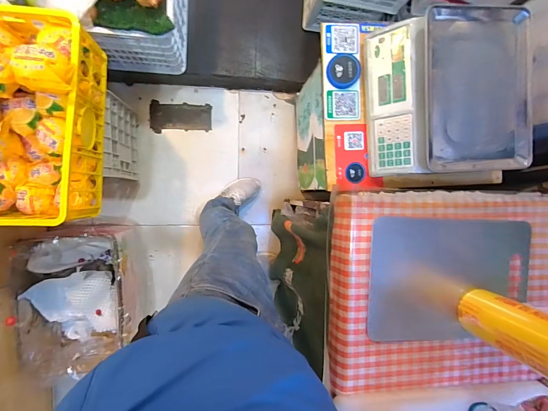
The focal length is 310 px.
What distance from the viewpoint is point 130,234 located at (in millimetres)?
1398

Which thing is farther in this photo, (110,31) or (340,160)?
(110,31)

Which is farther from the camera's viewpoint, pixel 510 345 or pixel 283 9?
pixel 283 9

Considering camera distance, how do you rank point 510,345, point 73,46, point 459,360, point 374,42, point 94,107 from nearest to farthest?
1. point 510,345
2. point 459,360
3. point 374,42
4. point 73,46
5. point 94,107

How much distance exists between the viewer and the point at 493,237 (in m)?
0.628

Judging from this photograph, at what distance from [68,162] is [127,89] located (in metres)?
0.659

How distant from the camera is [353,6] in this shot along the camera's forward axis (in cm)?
114.6

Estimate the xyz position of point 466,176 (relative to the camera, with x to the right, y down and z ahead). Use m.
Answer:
(0.530, -0.081, 0.839)

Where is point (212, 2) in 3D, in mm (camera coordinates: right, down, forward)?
(-253, -834, 1268)

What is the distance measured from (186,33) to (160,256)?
3.143ft

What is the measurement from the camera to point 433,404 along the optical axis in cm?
63.5

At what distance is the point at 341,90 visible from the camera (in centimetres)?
74.2

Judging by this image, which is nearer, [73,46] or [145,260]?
[73,46]

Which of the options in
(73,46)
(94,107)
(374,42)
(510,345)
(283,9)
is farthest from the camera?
(283,9)

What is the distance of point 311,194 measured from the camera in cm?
146.6

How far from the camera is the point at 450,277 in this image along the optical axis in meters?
0.688

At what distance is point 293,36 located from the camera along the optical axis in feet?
4.446

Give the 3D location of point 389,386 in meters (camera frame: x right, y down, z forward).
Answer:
(0.233, 0.364, 0.619)

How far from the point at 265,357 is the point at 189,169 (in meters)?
1.129

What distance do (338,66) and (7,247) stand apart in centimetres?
119.9

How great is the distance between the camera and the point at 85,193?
0.927 meters

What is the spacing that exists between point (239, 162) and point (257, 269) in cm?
84.5

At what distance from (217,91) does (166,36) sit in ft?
1.296
